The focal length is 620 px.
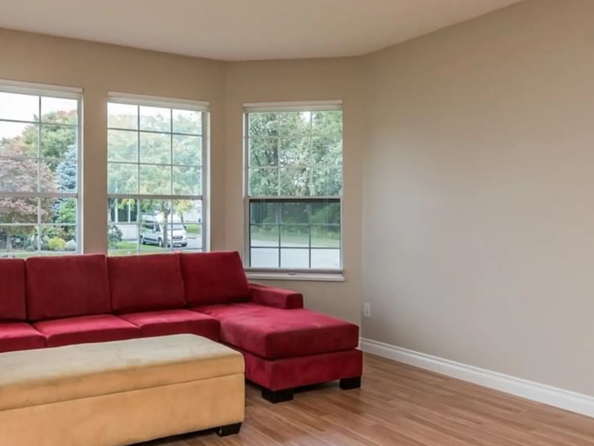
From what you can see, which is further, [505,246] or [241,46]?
[241,46]

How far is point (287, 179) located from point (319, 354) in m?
2.01

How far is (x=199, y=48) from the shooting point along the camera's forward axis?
529 cm

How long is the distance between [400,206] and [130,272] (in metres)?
2.24

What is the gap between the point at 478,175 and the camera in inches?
176

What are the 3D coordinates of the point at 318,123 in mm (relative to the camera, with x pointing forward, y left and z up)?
(5659, -189, 900)

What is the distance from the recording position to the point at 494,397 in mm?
4149

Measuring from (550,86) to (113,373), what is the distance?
3.14 m

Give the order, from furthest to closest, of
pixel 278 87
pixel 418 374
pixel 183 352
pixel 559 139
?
pixel 278 87 → pixel 418 374 → pixel 559 139 → pixel 183 352

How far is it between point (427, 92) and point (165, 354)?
2.93m

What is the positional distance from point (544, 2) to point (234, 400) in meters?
3.13

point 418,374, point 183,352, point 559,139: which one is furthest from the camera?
point 418,374

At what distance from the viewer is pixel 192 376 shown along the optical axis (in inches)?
127

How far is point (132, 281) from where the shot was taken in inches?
187

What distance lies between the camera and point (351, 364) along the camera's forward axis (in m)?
4.27

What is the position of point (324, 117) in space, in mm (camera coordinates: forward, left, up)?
(5656, -245, 956)

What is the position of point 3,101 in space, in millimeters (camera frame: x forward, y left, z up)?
(4748, 2266, 934)

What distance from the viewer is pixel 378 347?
5.35 m

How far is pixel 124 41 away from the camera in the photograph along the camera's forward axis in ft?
16.7

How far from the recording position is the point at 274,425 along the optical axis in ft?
11.7

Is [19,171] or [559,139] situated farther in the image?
[19,171]

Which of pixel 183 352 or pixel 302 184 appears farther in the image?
pixel 302 184

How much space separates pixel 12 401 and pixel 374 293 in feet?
10.9
